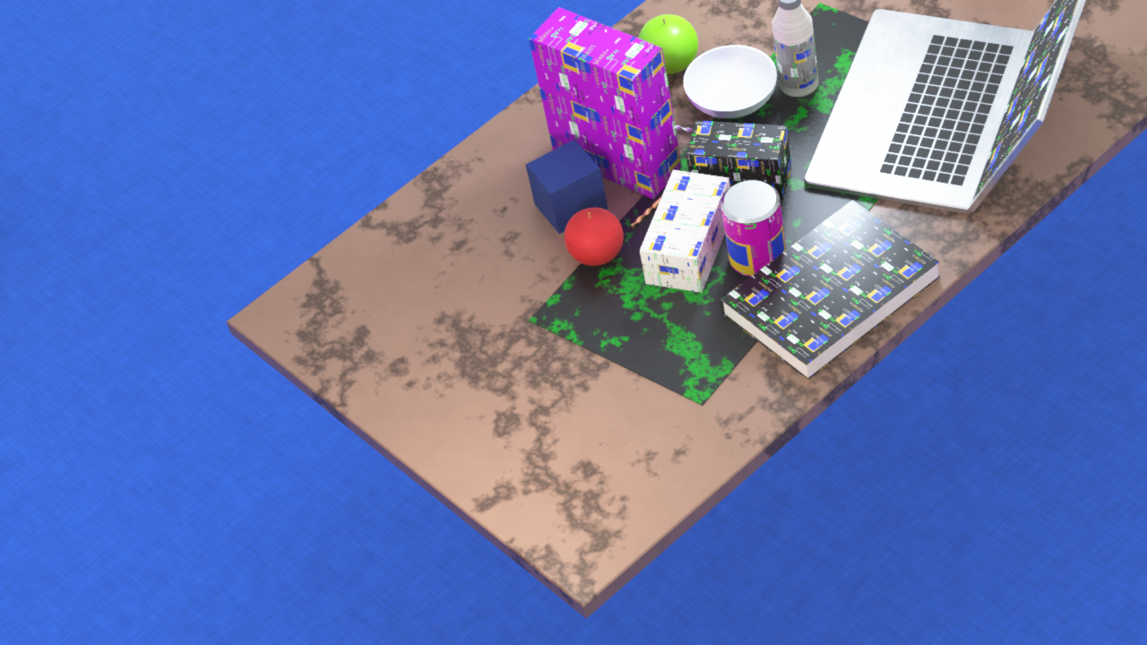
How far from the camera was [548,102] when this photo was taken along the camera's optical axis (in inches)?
139.15

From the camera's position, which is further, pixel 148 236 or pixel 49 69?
pixel 49 69

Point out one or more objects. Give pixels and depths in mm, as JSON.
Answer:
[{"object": "book", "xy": [830, 288], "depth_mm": 3360}]

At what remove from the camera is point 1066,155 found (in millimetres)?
3491

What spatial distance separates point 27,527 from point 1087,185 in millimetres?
1878

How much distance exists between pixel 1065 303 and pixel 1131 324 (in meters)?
0.115

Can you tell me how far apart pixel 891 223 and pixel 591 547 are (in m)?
0.615

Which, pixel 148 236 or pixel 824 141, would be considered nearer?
pixel 824 141

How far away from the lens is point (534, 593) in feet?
13.783

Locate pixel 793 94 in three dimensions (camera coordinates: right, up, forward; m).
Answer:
(0.297, 0.308, 3.627)

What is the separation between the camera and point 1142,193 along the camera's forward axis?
4.559 meters

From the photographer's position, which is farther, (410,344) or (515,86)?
(515,86)

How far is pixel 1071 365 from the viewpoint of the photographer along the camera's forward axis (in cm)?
434.1

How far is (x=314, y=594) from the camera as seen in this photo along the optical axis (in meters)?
4.262

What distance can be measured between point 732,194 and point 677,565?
982mm

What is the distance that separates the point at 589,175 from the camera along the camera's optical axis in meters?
3.486

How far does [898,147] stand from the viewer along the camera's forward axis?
352.3 centimetres

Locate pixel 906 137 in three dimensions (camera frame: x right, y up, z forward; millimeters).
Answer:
(438, 244, 3534)
